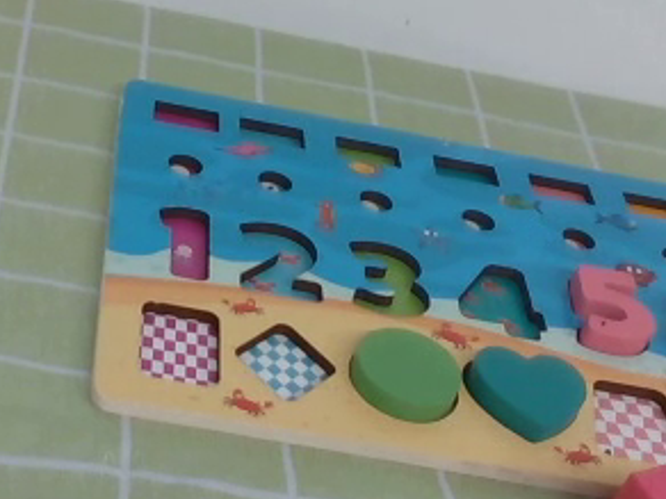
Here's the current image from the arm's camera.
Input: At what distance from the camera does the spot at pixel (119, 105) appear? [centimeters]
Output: 49.0
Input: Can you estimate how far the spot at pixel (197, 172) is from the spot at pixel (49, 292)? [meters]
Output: 0.086
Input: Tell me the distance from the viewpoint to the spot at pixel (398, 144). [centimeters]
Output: 51.4
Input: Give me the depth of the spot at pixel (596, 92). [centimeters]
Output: 61.0
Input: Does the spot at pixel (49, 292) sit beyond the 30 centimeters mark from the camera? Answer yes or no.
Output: yes
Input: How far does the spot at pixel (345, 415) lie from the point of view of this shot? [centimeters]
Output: 38.2
